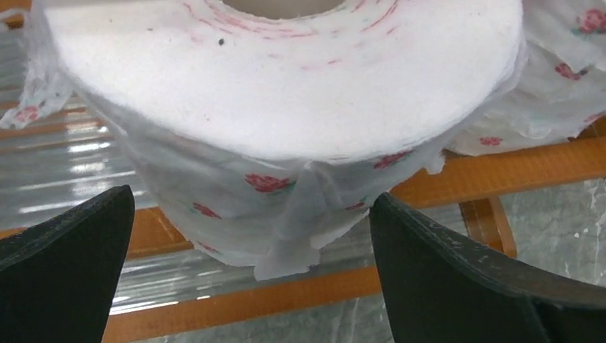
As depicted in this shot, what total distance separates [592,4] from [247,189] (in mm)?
107

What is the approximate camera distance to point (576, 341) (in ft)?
0.184

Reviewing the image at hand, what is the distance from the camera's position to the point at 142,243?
0.183 metres

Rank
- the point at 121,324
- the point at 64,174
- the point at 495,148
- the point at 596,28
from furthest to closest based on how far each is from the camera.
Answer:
the point at 64,174
the point at 121,324
the point at 495,148
the point at 596,28

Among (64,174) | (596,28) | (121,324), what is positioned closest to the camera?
(596,28)

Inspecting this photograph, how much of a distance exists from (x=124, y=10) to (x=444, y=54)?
0.230 feet

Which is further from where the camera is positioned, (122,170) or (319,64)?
(122,170)

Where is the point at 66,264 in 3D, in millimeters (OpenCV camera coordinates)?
(-55, 22, 97)

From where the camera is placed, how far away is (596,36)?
0.423 feet

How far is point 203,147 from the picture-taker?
0.276ft

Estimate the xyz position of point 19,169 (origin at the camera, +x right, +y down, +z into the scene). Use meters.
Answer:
(-0.223, -0.001, 0.320)

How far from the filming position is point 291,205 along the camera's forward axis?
105 mm

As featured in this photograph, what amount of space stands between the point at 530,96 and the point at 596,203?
308 mm

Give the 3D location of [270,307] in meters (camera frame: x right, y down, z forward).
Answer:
(-0.024, 0.097, 0.314)

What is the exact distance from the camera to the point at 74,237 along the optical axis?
0.333 ft

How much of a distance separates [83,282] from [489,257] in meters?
0.097

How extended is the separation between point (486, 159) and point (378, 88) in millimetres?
149

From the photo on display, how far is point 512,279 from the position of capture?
80 mm

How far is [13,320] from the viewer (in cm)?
7.7

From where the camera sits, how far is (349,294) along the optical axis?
326 millimetres

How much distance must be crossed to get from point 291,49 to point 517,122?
12.8 centimetres

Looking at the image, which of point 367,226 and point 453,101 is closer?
point 453,101

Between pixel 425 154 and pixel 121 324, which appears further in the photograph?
pixel 121 324
